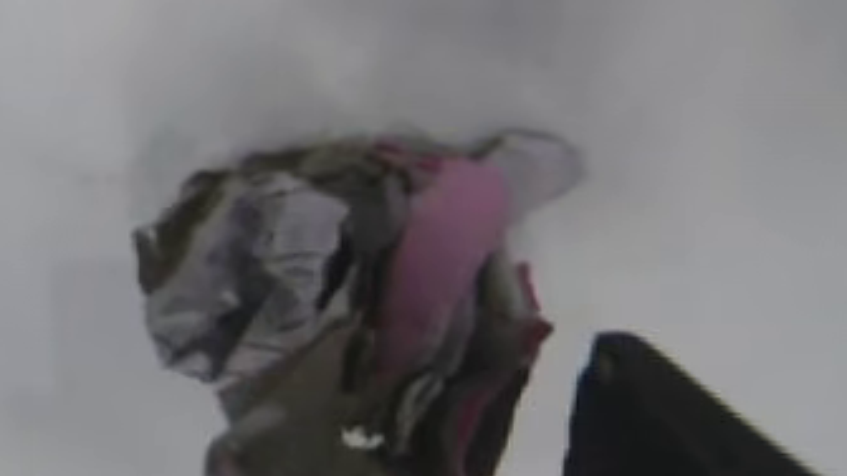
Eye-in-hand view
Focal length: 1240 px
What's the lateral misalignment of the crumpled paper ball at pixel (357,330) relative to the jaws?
Right 0.010m.
